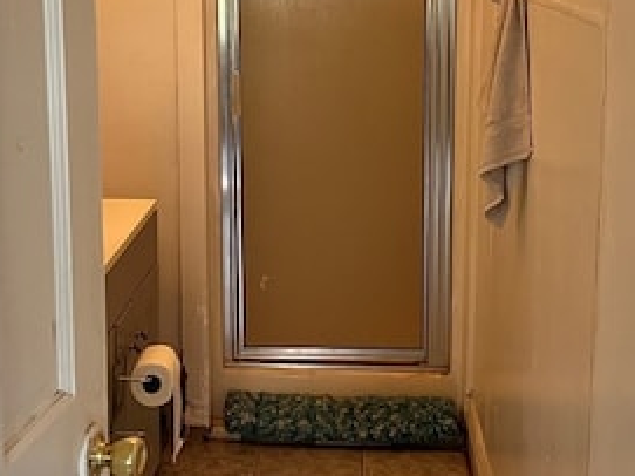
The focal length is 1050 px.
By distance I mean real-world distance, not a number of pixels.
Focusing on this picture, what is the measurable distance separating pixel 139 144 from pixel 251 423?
92 centimetres

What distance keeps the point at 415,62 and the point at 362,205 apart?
18.9 inches

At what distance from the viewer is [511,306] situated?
2.44 metres

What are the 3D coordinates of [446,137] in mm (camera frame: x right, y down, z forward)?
(394, -311, 3221)

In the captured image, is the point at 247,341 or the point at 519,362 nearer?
the point at 519,362

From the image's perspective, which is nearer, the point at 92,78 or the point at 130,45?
the point at 92,78

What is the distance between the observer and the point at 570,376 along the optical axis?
176 centimetres

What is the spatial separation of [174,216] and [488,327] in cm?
101

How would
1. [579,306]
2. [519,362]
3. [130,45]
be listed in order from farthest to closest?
[130,45] → [519,362] → [579,306]

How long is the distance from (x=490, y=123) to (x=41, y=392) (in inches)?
55.4

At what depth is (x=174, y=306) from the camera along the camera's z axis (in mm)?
3292

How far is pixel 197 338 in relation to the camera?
3310 millimetres

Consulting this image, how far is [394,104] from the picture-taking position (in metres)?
3.24

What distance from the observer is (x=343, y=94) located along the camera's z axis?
3.23m

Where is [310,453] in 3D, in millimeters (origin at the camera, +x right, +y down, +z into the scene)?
(-23, 645, 3243)

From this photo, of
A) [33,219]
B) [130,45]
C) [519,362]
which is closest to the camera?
[33,219]

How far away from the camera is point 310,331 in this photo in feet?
11.2

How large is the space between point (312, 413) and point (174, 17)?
1.28m

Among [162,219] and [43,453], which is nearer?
[43,453]

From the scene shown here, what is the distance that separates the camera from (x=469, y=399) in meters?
3.30

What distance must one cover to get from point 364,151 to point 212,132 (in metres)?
0.48

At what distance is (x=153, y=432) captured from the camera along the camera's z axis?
9.20 feet

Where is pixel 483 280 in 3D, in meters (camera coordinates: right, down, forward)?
(0.46, 0.11, 2.98)
